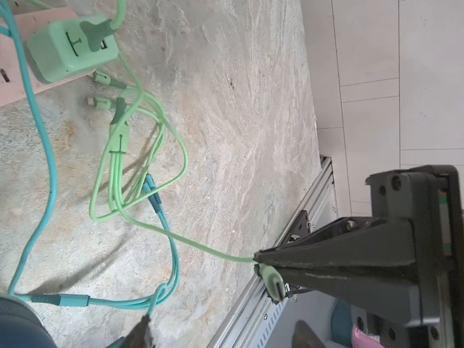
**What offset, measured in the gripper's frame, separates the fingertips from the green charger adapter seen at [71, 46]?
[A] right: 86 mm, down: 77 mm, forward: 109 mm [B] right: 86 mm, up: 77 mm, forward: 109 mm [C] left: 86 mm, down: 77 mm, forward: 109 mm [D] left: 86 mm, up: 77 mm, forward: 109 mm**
D

